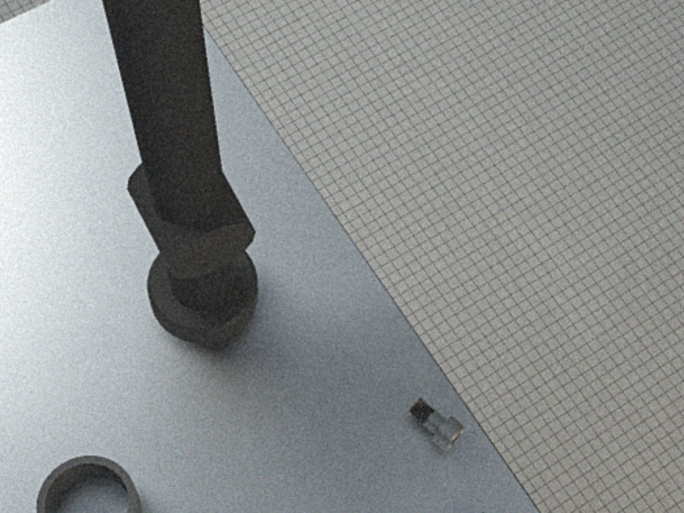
Query: Is the spot at (415, 366) located more distant from the camera compared to the spot at (153, 148)?
Result: yes
Query: For this image, is the camera closer to the bolt near (437, 423) or not, when compared with the spot at (500, 319)?
Result: yes
Query: Along the viewing direction, how far away is the spot at (229, 234)?
Result: 1.23 m
Query: Which one is more distant from the lens: the spot at (575, 167) or the spot at (167, 281)?
Result: the spot at (575, 167)
Query: is the spot at (15, 142) further away than 0.7 m from cam
Result: yes
Query: If you stretched a string from the spot at (415, 366) straight to the bolt near (437, 423), how long would it be?
Result: 0.07 m
Query: What distance separates the spot at (153, 148) from the spot at (229, 234)?
Result: 0.16 m
